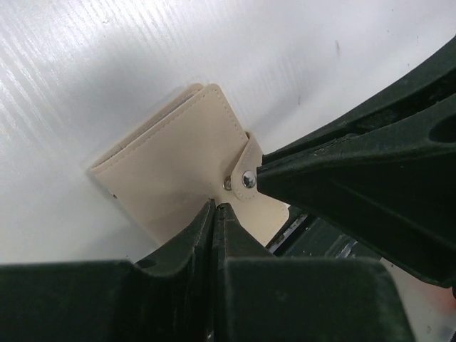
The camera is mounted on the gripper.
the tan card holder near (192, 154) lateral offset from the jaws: left 1.4 centimeters
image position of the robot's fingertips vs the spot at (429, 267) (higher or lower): higher
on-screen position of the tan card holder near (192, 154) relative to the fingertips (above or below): above
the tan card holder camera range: 15.1 centimeters
